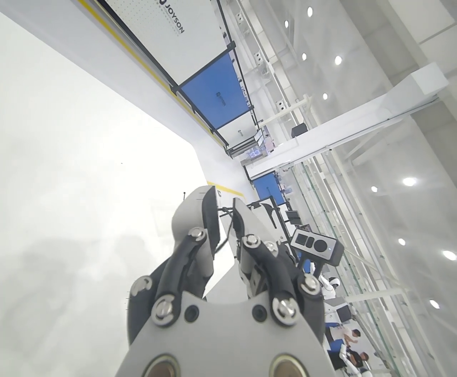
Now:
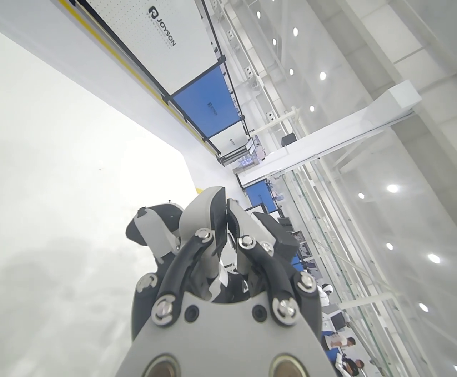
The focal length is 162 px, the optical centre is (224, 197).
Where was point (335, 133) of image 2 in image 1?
[349, 123]
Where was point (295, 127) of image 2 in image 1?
[307, 116]
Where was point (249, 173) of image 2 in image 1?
[257, 165]
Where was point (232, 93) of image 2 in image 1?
[241, 81]
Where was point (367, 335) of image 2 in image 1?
[373, 329]
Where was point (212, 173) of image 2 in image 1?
[220, 165]
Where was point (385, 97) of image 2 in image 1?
[406, 83]
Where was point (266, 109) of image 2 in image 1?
[276, 97]
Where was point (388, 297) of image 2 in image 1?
[397, 292]
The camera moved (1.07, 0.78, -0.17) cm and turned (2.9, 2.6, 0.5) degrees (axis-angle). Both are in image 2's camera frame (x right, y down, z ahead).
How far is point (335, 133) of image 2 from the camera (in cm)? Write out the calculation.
Same point in image 1: (349, 123)
Lens distortion: small
Without the rotation = (349, 123) rotated by (-2.9, -2.6, -0.5) degrees = (335, 134)
Disparity in y = 134 - 133 = 1 px, too small to triangulate
Depth ≈ 281.4 cm
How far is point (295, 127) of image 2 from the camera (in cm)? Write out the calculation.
Same point in image 1: (307, 116)
Lens distortion: small
Without the rotation = (307, 116) rotated by (-2.9, -2.6, -0.5) degrees = (295, 127)
Disparity in x = 295 - 295 = 0 px, too small to triangulate
Depth ≈ 463.2 cm
